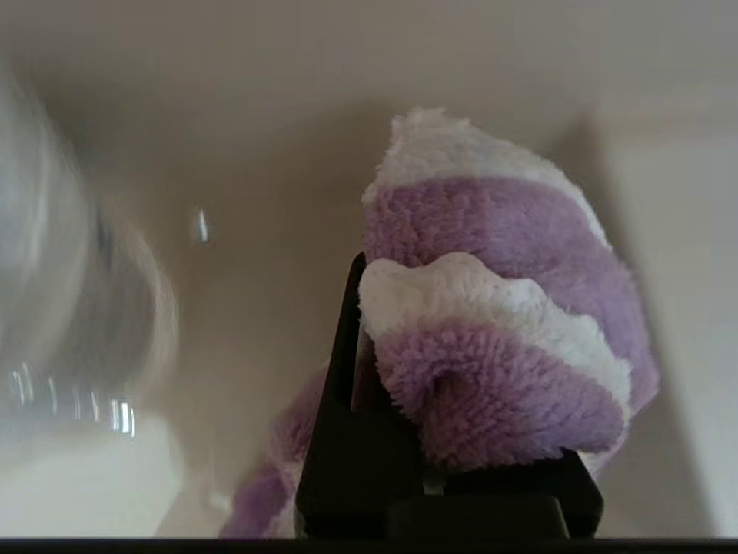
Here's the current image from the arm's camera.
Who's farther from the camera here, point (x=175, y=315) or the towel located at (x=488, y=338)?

The more distant is point (x=175, y=315).

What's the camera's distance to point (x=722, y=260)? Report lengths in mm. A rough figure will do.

Maybe 187 mm.

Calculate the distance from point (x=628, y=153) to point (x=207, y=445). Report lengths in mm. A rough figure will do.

Around 195 mm.

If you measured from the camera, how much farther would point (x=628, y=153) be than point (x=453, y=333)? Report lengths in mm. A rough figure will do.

It's 109 mm deeper.

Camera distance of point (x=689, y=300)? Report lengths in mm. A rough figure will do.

Looks like 180 mm.

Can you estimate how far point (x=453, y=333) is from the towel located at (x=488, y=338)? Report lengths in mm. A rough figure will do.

Straight line: 6 mm.

